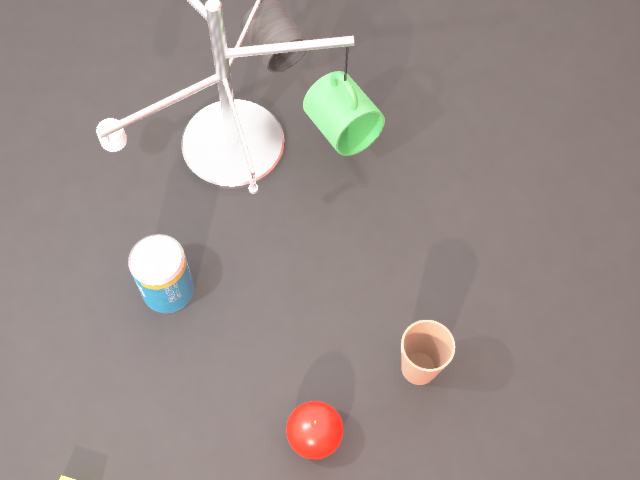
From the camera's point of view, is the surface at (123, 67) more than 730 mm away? Yes.
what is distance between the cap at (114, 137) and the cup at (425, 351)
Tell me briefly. The distance separating the cap at (114, 137) and the cup at (425, 351) is roughly 511 mm.
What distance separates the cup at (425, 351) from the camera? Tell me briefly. Relative to the camera, the cup at (425, 351) sits at a depth of 1148 mm.
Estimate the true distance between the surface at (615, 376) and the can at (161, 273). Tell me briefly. Going straight from the surface at (615, 376) to the can at (161, 273) covers 633 mm.
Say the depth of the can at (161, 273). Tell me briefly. The range from the camera to the can at (161, 273) is 1086 mm.
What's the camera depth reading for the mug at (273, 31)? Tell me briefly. The depth of the mug at (273, 31) is 1178 mm.
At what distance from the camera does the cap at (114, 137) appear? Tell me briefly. The z-distance from the camera to the cap at (114, 137) is 1113 mm.
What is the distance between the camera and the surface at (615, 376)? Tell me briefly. The surface at (615, 376) is at a depth of 1149 mm.
